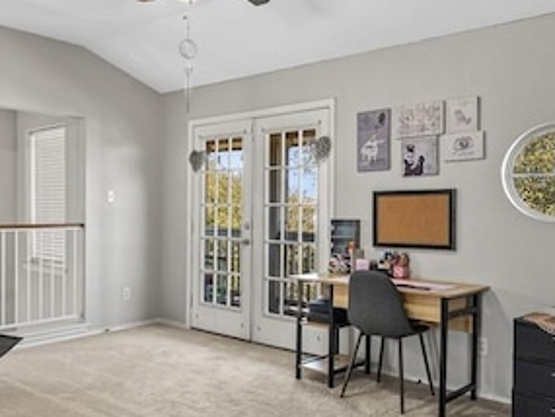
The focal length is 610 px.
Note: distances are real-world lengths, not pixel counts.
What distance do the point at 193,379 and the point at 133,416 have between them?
85 centimetres

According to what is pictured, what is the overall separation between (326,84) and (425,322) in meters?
2.19

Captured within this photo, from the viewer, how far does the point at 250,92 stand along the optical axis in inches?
226

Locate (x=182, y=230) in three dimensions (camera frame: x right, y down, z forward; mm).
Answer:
(-1012, 243, 6396)

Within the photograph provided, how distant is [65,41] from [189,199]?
6.26 ft

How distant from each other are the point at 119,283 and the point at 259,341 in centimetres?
163

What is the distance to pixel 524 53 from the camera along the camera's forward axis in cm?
401

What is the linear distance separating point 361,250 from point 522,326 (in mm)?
1522

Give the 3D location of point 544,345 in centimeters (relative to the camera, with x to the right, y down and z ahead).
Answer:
(149, 78, 346)

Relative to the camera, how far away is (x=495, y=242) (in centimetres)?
412

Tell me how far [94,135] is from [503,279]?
3992 mm

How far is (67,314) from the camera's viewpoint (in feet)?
20.5

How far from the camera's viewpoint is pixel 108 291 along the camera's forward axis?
6090mm

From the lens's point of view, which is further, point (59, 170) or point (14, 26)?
point (59, 170)

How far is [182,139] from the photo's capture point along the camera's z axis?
253 inches

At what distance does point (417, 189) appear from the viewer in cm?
452

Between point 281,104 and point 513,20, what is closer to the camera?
point 513,20

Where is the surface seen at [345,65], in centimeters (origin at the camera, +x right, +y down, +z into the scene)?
(54, -114, 501)

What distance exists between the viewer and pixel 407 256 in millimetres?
4561

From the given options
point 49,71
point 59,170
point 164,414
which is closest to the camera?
point 164,414

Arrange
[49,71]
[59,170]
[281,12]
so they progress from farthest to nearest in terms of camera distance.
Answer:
[59,170] → [49,71] → [281,12]

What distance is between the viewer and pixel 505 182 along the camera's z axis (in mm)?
4080

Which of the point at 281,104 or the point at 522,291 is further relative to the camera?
the point at 281,104
